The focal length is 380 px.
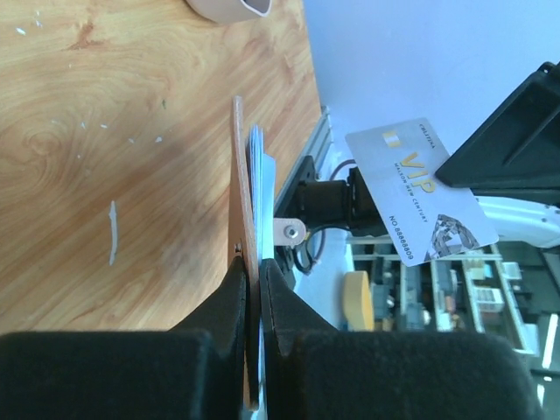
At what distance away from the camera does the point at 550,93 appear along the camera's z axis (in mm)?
216

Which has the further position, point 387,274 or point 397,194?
point 387,274

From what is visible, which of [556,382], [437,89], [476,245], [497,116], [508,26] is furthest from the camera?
[556,382]

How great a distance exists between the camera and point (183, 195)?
26.1 cm

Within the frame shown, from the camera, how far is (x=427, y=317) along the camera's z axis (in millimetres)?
4235

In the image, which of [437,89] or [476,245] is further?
[437,89]

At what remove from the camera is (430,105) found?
0.709m

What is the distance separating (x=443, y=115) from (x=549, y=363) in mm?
4274

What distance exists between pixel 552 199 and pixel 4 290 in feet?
0.916

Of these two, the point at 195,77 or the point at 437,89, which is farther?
the point at 437,89

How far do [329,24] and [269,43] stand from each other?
27.5 centimetres

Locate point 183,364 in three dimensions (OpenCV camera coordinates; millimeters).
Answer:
(-8, 13, 32)

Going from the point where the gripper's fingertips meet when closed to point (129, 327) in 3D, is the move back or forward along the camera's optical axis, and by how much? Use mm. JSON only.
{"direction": "forward", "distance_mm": 55}

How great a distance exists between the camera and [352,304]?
2.487 feet

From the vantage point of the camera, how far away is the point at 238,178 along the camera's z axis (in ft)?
0.414

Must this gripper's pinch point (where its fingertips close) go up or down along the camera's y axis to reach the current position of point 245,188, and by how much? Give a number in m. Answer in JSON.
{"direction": "up", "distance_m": 0.027}

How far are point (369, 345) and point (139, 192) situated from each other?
0.206m

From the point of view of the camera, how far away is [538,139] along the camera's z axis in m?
0.218

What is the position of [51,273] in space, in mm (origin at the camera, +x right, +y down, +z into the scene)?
(-101, 28, 159)

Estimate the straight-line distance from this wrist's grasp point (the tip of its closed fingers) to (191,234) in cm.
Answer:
13.0

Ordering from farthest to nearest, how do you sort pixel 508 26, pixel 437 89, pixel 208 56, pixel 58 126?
1. pixel 437 89
2. pixel 508 26
3. pixel 208 56
4. pixel 58 126

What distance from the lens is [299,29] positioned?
584mm

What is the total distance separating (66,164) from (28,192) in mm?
24

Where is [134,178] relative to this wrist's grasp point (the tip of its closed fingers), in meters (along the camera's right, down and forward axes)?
(-0.075, -0.038, 0.065)

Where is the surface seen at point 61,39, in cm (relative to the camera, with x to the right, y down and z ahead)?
(-10.3, -8.0, 17.1)

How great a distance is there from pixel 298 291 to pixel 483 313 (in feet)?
14.202

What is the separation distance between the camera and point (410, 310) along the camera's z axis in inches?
170.96
